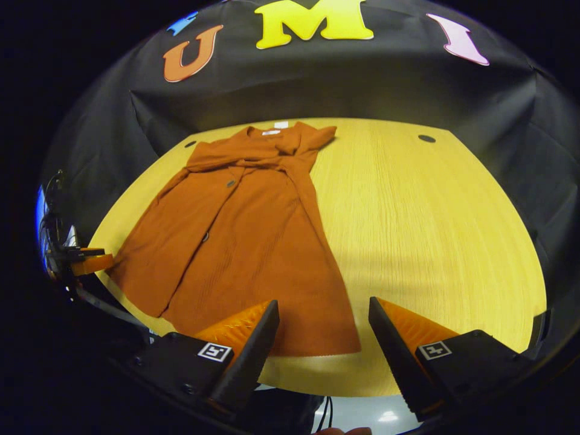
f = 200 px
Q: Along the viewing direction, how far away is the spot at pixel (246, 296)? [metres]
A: Looks like 0.193 m.
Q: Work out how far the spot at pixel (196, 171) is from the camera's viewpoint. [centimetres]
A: That's 40.8 cm.
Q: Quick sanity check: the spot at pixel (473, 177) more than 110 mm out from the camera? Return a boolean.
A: true
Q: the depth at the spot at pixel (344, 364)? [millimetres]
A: The depth is 124 mm.
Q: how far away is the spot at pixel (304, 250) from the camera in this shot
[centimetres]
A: Roughly 22.5 cm.
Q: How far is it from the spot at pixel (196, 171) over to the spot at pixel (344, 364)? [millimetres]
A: 478 mm
